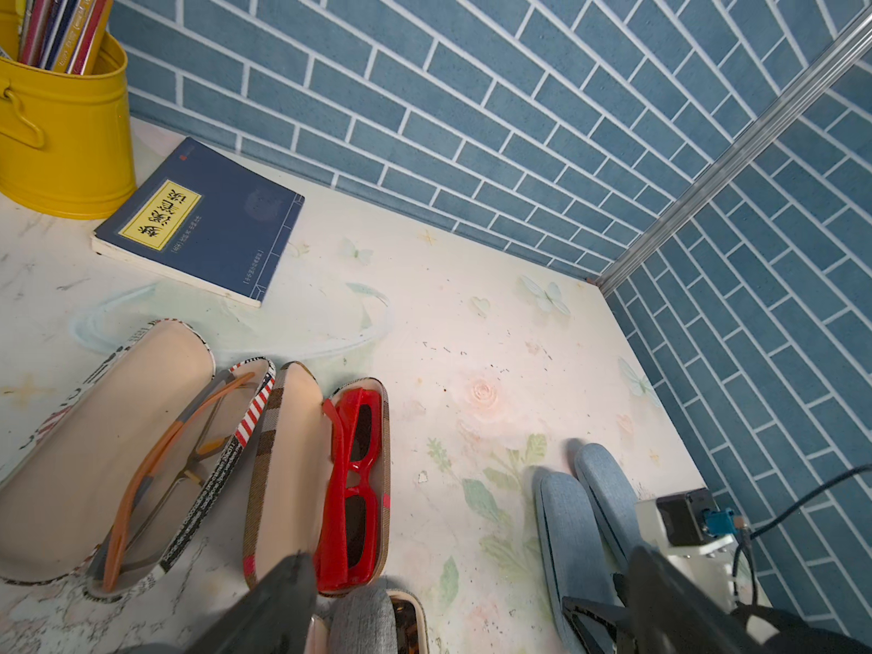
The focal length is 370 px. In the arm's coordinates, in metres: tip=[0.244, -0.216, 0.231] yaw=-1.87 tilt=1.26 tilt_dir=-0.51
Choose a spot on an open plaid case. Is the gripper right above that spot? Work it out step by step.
Open plaid case: at (283, 470)
Where the gripper would land: (281, 644)
Offset right in the picture ~ -0.034 m
Offset up in the picture ~ 0.087 m
Picture right, in the arm's axes = (cos(yaw), sin(yaw)) = (cos(-1.87), sin(-1.87)) = (-0.295, -0.956)
Picture up, in the arm's axes = (-sin(yaw), cos(yaw)) = (0.956, -0.295)
Move = offset right * picture right + offset up * picture up = -0.034 * (-0.295, -0.956) + 0.087 * (0.956, -0.295) = (0.093, 0.007) m
New position = tip + move = (0.244, -0.216) + (0.093, 0.007) = (0.337, -0.209) m
Distance to move = sqrt(0.093**2 + 0.007**2) = 0.093 m
Lined up (within 0.02 m)? 0.093 >= 0.02, so no
